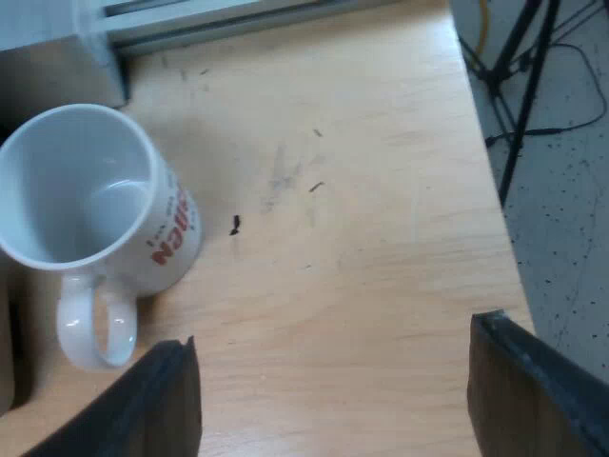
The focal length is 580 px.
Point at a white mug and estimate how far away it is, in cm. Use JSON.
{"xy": [90, 205], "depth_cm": 35.2}
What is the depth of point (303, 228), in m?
0.36
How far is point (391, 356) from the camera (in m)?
0.34
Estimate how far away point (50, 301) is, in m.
0.35
